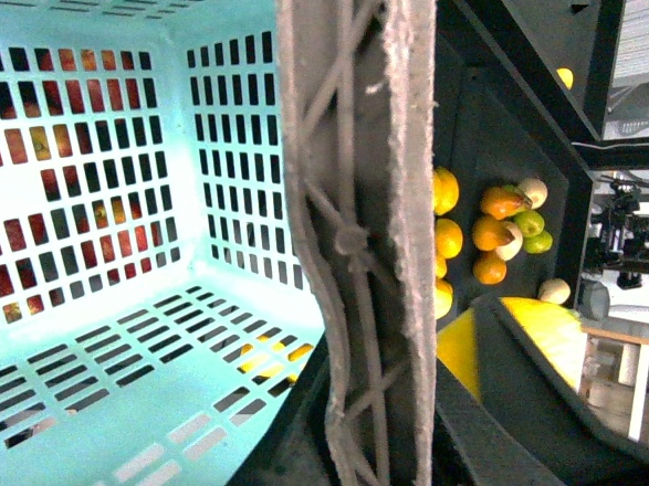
Need to know how much deeper the point at x=519, y=235 is than the point at x=100, y=221. Report lengths in cm. Roughly is fine. Leave out the unit. Answer: 69
Measure how far the point at x=34, y=395 and the point at x=202, y=393 are from each other. Report lengths in cm. Roughly is fine. Leave out the unit. Answer: 10
How far are the point at x=179, y=401 and the point at x=22, y=276 from each other, in cm? Roughly is fine. Leave out the unit. Answer: 14
How far from the camera would you say the point at x=179, y=401 is, in cm? Roughly is fine. Leave out the unit. Answer: 25
Straight-line distance, the point at x=374, y=423 to the point at x=519, y=235, in cm? Roughly is fine. Leave out the unit. Answer: 103
Figure out whether the point at x=202, y=393 or the point at x=374, y=423 is nearer the camera. Answer: point at x=374, y=423
50 centimeters — is the point at x=34, y=395 closer than that to the camera? Answer: Yep.
How far does the camera sit from the point at x=22, y=276, in cm? Roughly is fine. Leave out the unit. Answer: 29
